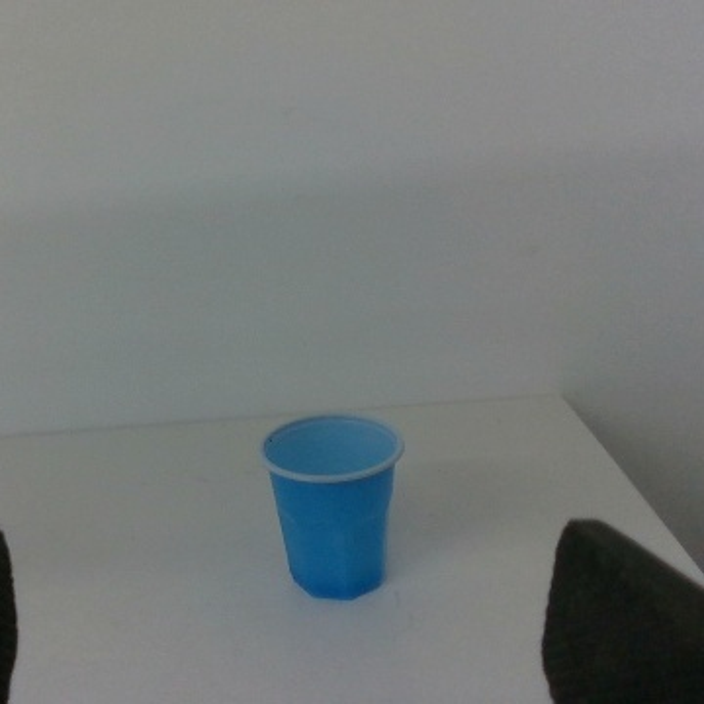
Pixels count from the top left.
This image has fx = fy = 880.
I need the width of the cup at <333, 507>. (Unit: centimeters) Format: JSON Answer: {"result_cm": 5.4}
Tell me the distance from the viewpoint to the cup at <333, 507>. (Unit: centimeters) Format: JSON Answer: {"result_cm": 41.0}
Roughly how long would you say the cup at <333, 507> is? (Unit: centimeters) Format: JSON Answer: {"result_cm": 9.2}
